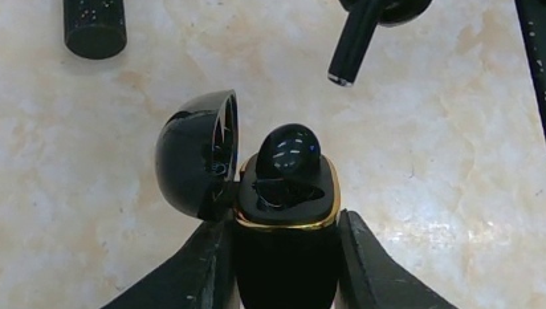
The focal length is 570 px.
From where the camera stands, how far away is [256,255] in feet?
0.363

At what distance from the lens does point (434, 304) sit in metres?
0.086

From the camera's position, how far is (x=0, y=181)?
34.6 centimetres

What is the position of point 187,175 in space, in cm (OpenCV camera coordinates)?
(-1.7, 0.4, 11.7)

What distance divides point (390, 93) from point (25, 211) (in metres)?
0.241

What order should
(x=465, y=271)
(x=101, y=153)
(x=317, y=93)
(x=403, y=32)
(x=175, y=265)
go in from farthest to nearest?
(x=403, y=32) > (x=317, y=93) > (x=101, y=153) > (x=465, y=271) > (x=175, y=265)

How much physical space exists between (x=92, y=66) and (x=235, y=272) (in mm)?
301

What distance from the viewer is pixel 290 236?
0.109 m

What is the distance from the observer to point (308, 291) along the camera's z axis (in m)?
0.113

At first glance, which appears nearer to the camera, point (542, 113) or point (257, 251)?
point (257, 251)

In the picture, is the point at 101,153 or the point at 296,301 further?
the point at 101,153

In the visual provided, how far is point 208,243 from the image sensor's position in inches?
4.55

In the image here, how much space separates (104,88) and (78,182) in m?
0.068

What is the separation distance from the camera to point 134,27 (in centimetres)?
40.1

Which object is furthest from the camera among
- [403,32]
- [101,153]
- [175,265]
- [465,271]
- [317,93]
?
[403,32]

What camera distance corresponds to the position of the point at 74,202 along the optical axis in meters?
0.342

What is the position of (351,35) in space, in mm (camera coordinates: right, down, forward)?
(16, -24, 116)

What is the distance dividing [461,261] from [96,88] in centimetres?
25.4

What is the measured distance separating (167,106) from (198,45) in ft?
0.172

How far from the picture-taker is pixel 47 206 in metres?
0.340

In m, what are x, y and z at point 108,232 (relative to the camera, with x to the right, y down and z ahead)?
(-0.096, 0.045, 0.335)

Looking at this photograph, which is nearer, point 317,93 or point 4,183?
point 4,183

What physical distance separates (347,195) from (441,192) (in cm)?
5.9
